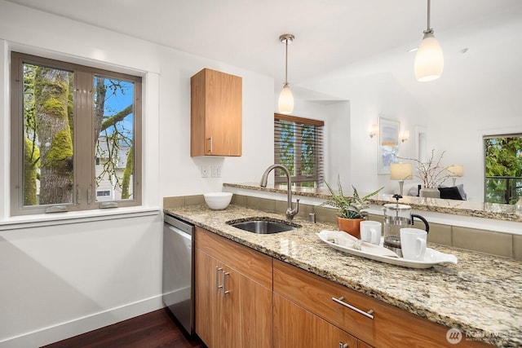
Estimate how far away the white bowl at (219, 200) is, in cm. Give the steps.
Edge pixels: (203, 196), (232, 196)
Physical size ≈ 25.5 cm
Apparent size = 232 − 203 = 29 px
Focal length ≈ 260 px
Depth = focal length × physical size ÷ apparent size = 260 × 25.5 ÷ 29 = 228.6 cm
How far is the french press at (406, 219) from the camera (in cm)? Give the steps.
Edge pixels: (393, 195), (429, 230)
Physical size ≈ 21.8 cm
Apparent size = √((429 − 393)² + (230 − 195)²) = 50 px
Depth = focal length × physical size ÷ apparent size = 260 × 21.8 ÷ 50 = 113.4 cm
